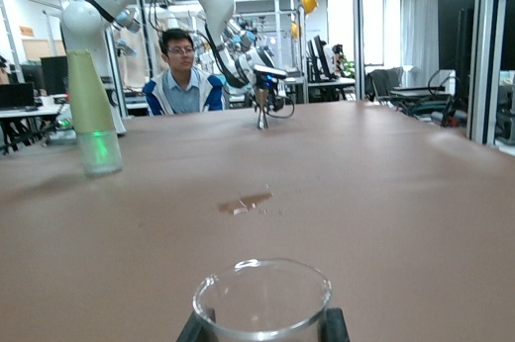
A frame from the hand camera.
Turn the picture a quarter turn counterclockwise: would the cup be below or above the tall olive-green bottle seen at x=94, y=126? above
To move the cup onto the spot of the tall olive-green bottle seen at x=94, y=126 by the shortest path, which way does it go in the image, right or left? left
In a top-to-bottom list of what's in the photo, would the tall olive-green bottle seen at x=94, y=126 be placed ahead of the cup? yes
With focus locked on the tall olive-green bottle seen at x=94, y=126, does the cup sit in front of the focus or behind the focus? in front of the focus
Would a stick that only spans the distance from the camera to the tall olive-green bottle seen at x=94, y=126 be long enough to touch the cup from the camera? yes
